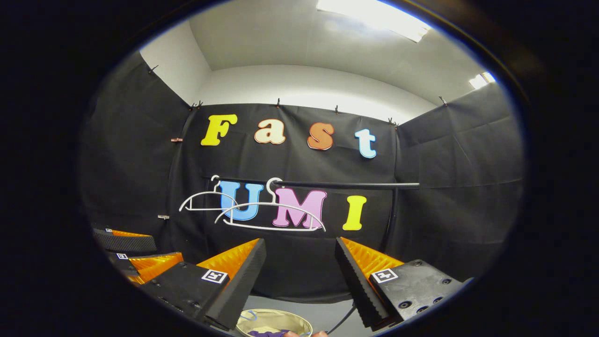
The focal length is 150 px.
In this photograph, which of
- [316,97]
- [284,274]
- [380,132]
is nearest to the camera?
[284,274]

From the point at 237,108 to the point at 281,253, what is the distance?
1.300 m

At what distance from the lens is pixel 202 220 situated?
2.974ft

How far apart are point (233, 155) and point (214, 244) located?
31.71 inches

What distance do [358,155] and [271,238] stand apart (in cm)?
91.1

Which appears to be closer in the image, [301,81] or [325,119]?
[325,119]

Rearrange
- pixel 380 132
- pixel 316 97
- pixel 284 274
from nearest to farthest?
pixel 284 274
pixel 380 132
pixel 316 97

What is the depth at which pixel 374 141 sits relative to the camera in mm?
1097

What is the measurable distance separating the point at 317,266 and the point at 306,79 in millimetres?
2139

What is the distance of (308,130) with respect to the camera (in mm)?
1063

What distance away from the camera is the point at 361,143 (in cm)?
107.6

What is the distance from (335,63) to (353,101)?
0.842m

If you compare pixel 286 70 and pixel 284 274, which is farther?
pixel 286 70

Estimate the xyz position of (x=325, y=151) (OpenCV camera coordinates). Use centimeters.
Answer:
(17.9, -16.9, 104.0)

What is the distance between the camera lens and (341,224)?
3.115 feet

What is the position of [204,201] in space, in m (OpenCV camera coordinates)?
(-0.710, 0.242, 0.920)

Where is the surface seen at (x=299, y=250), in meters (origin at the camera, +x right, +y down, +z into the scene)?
(-0.010, 0.609, 0.909)

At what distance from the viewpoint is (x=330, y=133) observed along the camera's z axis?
107.1 centimetres

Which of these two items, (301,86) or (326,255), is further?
(301,86)

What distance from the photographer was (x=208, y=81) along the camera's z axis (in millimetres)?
1283

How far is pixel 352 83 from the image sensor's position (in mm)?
1550

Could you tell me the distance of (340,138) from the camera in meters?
1.071

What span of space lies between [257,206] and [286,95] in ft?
4.130
